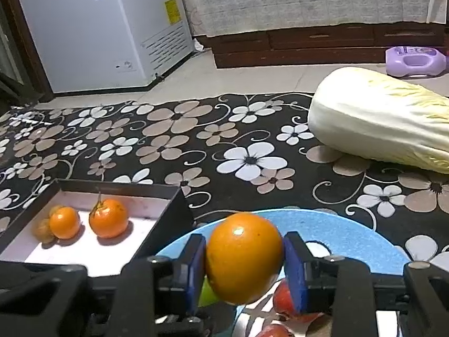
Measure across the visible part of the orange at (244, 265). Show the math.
True span: about 3.3 cm
Edges: (244, 212), (244, 303)
Apparent span = 303 - 212 = 91 px
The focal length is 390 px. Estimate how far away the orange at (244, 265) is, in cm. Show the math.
Depth = focal length * true span / apparent span = 390 * 3.3 / 91 = 14.1 cm
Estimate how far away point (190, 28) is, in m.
2.42
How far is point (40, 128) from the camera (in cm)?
66.6
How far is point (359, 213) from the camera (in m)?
0.32
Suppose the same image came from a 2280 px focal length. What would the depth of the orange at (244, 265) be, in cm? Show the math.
Depth = focal length * true span / apparent span = 2280 * 3.3 / 91 = 82.7 cm
